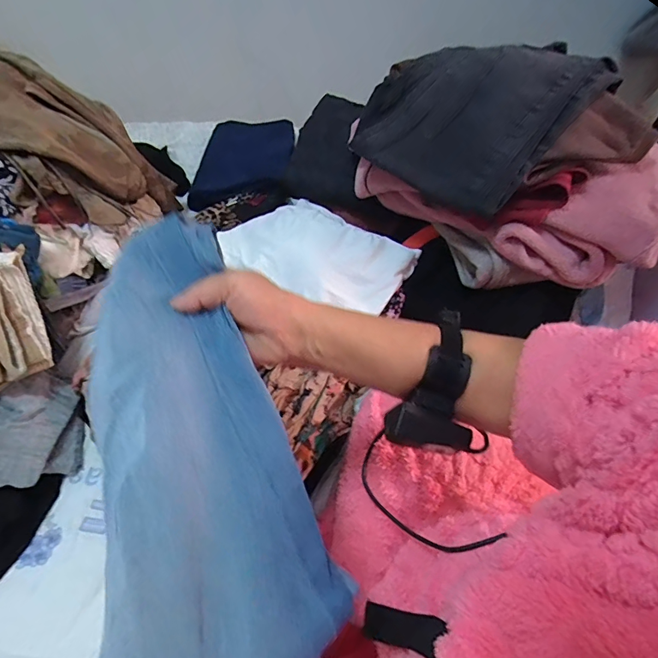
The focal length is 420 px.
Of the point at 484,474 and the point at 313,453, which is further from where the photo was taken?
the point at 313,453

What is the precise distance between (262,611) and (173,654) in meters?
0.051

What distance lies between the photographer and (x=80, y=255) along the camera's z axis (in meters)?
0.740

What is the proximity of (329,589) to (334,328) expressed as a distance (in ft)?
0.601

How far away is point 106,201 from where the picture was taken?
721 millimetres

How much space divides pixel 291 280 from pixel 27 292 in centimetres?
39.2

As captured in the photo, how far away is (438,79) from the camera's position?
2.096 ft

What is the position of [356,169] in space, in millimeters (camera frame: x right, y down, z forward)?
(49, -292, 777)

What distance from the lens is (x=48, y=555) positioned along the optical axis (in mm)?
583

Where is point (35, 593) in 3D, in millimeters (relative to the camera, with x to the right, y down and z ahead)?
(-383, 345, 553)

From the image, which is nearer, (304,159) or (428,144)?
(428,144)

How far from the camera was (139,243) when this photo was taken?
0.361 m

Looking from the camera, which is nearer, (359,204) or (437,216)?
(437,216)

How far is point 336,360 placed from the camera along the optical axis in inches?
13.93

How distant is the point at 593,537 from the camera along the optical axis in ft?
0.810

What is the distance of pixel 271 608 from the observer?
0.844 ft

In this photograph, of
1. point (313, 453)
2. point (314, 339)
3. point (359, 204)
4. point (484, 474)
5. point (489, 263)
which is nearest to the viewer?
point (314, 339)

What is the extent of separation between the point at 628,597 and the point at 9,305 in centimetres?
75.5

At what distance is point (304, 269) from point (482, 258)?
271mm

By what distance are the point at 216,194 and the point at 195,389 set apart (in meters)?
0.695

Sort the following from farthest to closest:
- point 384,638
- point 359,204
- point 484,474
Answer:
1. point 359,204
2. point 484,474
3. point 384,638

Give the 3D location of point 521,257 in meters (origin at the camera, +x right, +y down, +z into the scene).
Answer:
(0.279, -0.104, 0.616)

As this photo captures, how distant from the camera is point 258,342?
347 millimetres
